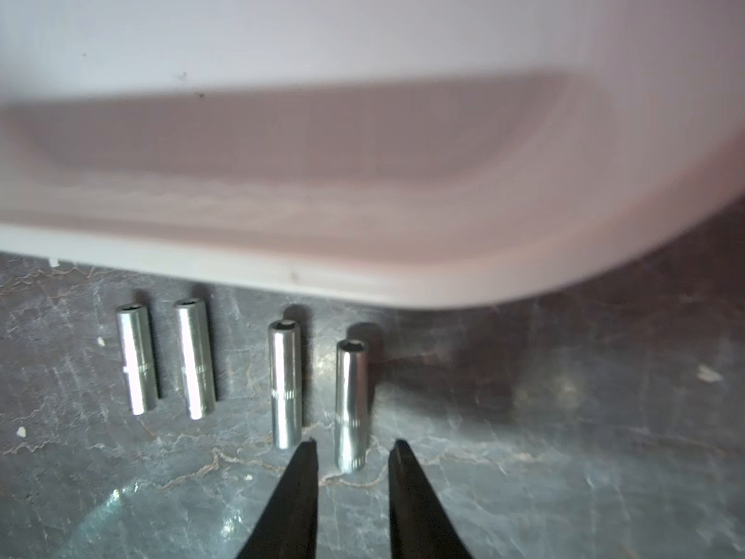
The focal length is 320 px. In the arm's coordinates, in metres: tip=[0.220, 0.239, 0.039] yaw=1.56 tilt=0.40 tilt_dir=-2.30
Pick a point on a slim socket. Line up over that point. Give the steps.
Slim socket: at (352, 394)
Where the gripper would land: (373, 406)
Offset right in the picture ≈ -0.006 m
Offset up in the picture ≈ 0.007 m
Picture right, in the arm's axes = (cos(yaw), sin(yaw)) = (cos(1.56), sin(1.56)) = (0.011, 1.000)
Picture up, in the arm's axes = (-sin(yaw), cos(yaw)) = (-1.000, 0.011)
Move = offset right × picture right + offset up × picture up = -0.006 × (0.011, 1.000) + 0.007 × (-1.000, 0.011) = (-0.007, -0.006) m
Target = tip + move = (0.220, 0.239) + (-0.007, -0.006) = (0.213, 0.233) m
Length of the move = √((-0.007)² + (-0.006)²) = 0.009 m
Lined up to begin with (within 0.02 m)? 0.009 < 0.02, so yes
